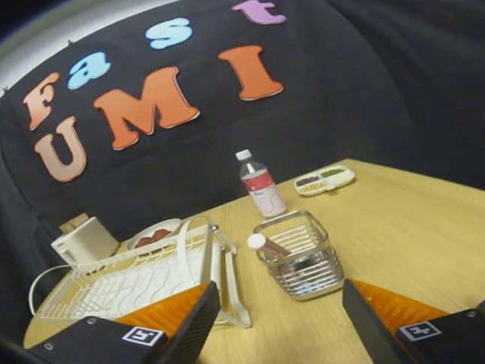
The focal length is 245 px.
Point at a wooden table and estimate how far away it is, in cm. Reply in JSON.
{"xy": [429, 251], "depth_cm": 24.4}
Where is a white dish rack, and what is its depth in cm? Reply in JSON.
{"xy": [122, 285], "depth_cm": 43.8}
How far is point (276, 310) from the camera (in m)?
0.267
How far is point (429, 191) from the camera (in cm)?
37.2
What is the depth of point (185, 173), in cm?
77.0
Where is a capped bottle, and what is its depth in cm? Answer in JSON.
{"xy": [261, 184], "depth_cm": 50.3}
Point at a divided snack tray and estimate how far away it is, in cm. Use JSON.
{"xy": [325, 178], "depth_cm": 61.2}
